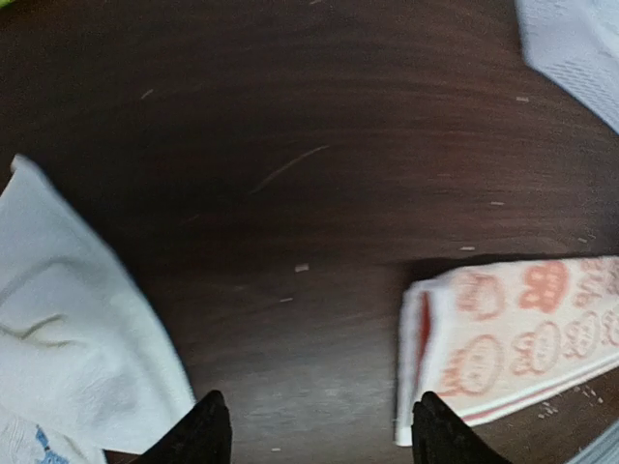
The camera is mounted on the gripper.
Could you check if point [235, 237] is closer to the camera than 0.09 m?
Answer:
No.
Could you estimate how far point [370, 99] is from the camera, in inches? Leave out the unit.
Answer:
8.0
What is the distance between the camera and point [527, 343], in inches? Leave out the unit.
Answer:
8.7
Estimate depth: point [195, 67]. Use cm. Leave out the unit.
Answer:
18.1
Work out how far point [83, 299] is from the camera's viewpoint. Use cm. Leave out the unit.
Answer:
14.6
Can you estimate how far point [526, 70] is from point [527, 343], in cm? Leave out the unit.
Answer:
25.1
